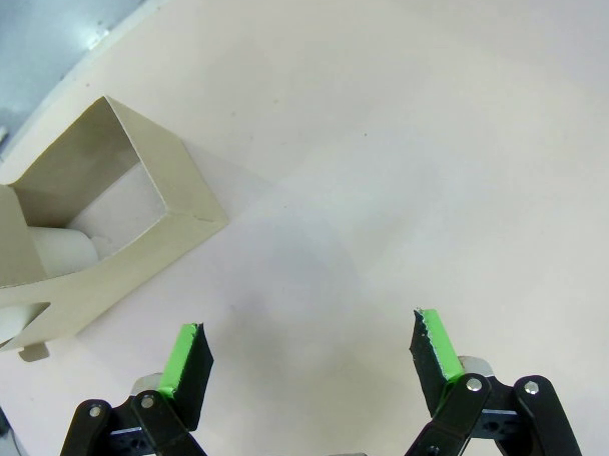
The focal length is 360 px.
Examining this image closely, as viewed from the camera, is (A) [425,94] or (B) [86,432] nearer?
(B) [86,432]

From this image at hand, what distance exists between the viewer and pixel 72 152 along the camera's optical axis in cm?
19.1

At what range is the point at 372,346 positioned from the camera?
232 mm

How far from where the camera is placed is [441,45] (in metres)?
0.242

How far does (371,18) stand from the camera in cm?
25.0

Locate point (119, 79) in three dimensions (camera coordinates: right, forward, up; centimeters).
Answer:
(-16.4, 27.5, 13.2)

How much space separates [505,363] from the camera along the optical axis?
218mm

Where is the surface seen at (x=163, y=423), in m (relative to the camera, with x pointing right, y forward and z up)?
(-0.038, 0.083, -0.052)

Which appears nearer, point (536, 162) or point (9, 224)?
point (9, 224)

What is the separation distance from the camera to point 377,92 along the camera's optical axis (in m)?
0.245

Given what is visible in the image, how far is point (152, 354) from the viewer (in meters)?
0.251

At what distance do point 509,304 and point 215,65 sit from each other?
0.929 ft

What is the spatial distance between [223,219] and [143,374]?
13.8 centimetres

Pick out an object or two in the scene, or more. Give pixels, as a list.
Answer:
- carrier (134, 234)

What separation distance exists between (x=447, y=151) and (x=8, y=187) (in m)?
0.289

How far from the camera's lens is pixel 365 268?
0.237 m

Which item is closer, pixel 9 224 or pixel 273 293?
pixel 9 224

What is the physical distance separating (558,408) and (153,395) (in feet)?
0.376
